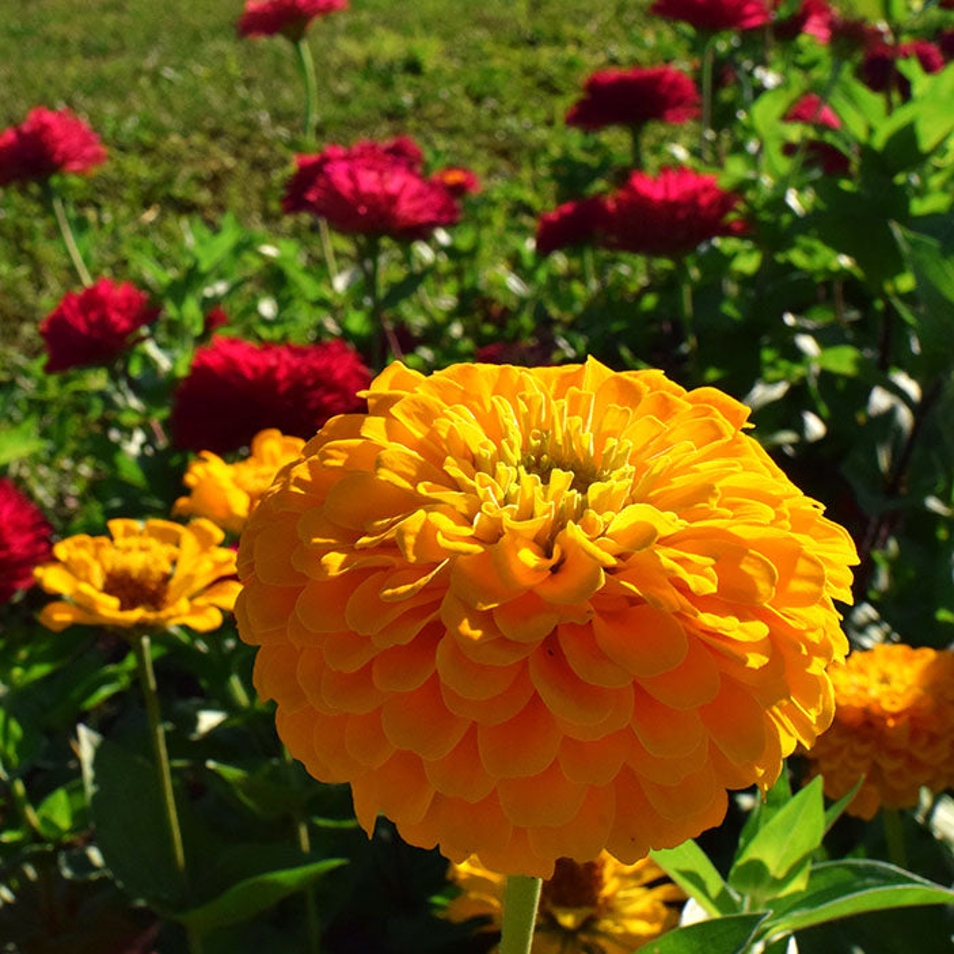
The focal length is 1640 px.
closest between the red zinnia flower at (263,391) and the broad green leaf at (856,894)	broad green leaf
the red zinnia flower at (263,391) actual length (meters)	0.07
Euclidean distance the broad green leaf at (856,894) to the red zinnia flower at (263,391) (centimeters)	30
